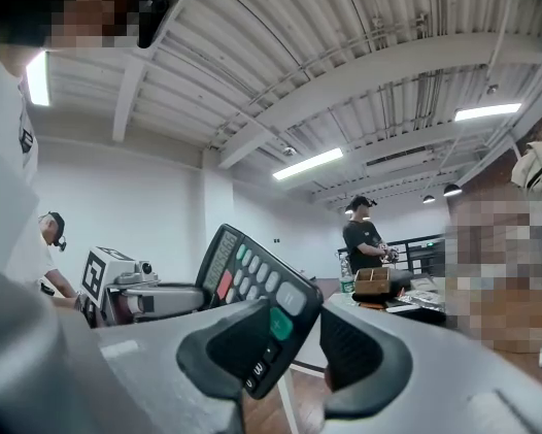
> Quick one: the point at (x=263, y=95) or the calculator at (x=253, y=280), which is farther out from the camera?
Farther: the point at (x=263, y=95)
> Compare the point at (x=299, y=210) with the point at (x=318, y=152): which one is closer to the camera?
Going with the point at (x=318, y=152).
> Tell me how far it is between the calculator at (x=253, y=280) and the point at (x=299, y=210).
roughly 4.55 m
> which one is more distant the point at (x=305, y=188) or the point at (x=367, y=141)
The point at (x=305, y=188) is further.
